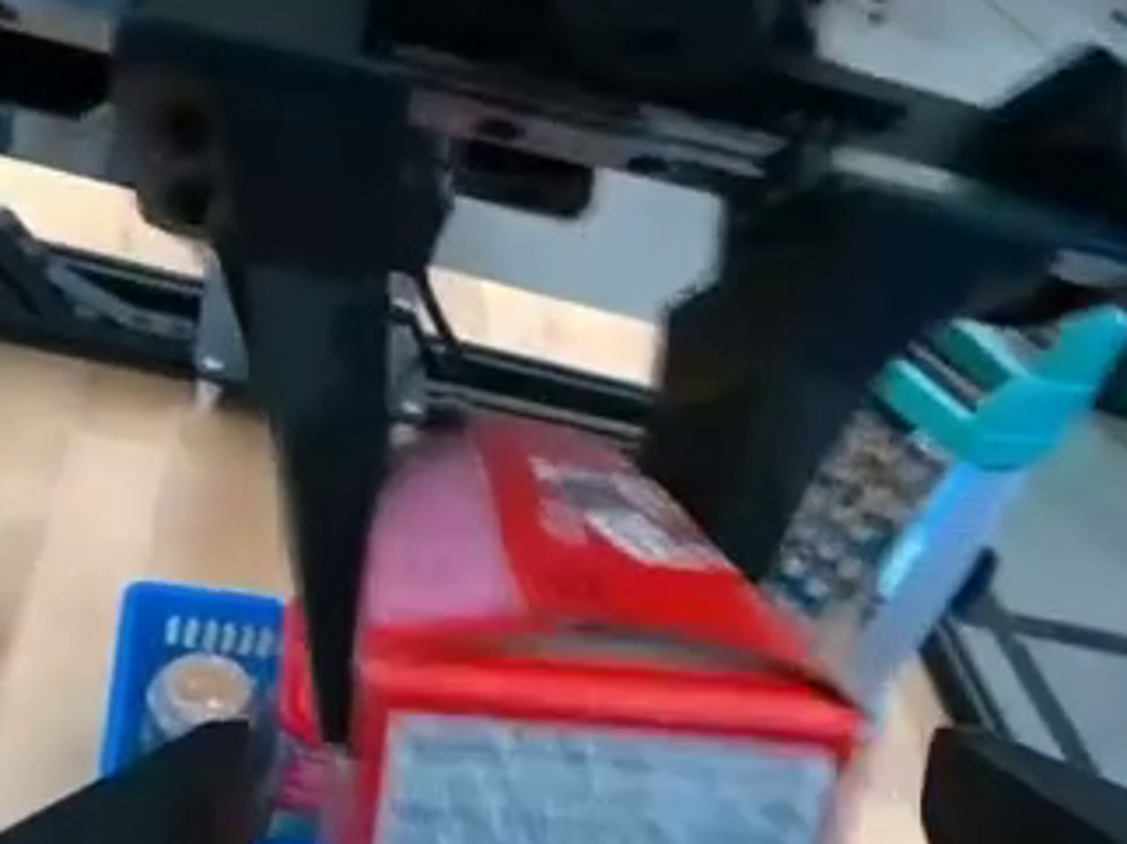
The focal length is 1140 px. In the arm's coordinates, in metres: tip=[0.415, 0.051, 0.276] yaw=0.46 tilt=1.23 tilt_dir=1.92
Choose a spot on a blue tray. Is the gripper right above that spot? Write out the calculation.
Blue tray: pixel (176, 618)
Going straight down, the gripper lands at: (604, 776)
Offset right in the picture ≈ -0.062 m
Offset up in the picture ≈ 0.240 m
Picture right, in the arm's axes = (cos(yaw), sin(yaw)) = (cos(0.46), sin(0.46)) = (0.896, 0.444)
Picture up, in the arm's axes = (-sin(yaw), cos(yaw)) = (-0.444, 0.896)
Move = offset right × picture right + offset up × picture up = -0.062 × (0.896, 0.444) + 0.240 × (-0.444, 0.896) = (-0.162, 0.188) m
Goal = tip + move = (0.415, 0.051) + (-0.162, 0.188) = (0.253, 0.239) m
Length of the move = √((-0.162)² + 0.188²) = 0.248 m
Lined up (within 0.02 m)? 0.248 ≥ 0.02, so no
